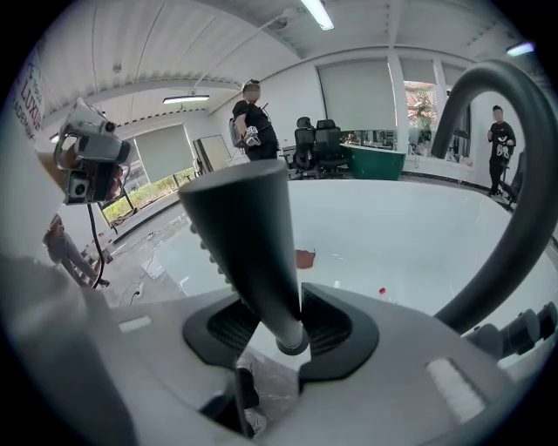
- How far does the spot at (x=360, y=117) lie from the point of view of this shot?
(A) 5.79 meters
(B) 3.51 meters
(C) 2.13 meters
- C
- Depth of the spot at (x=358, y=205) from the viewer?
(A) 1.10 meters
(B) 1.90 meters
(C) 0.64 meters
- C
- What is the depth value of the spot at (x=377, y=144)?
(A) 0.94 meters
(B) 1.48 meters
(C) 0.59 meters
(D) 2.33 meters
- D
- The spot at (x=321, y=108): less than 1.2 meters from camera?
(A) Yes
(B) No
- B
